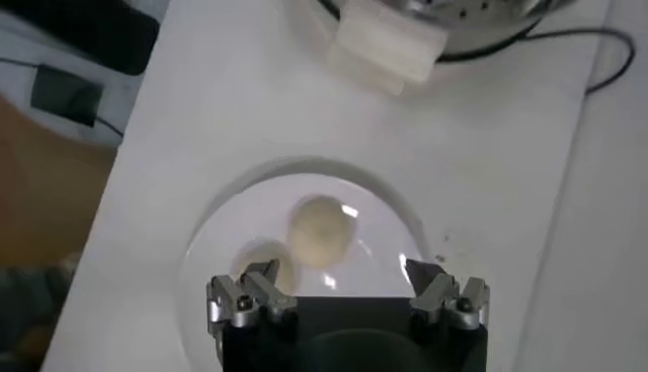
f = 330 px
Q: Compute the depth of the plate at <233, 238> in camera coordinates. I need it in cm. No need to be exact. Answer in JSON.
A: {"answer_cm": 39}
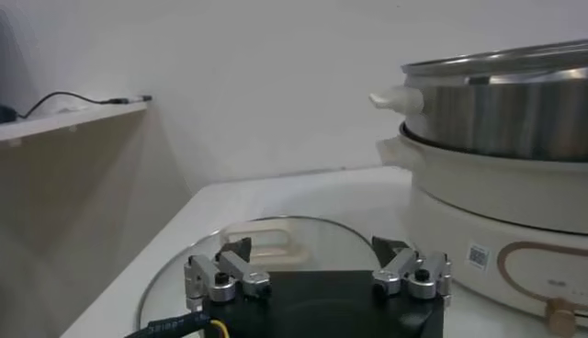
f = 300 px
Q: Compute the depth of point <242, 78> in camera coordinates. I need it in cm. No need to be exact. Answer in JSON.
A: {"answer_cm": 64}
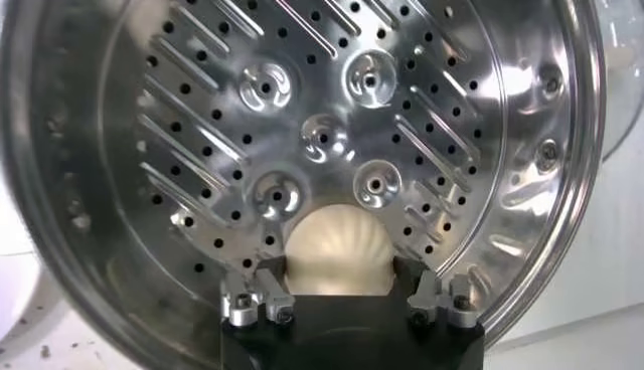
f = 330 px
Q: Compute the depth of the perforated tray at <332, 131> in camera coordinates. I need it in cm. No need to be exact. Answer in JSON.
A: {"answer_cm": 23}
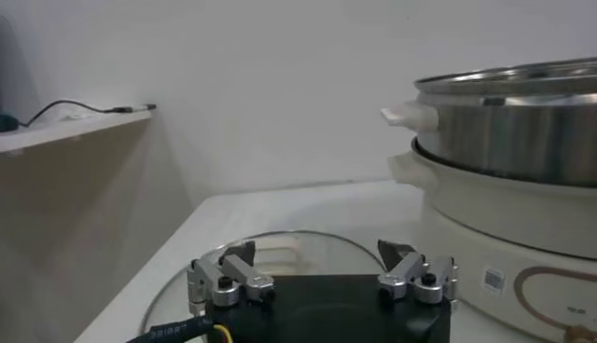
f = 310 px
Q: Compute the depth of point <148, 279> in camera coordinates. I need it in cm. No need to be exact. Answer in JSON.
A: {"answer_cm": 42}
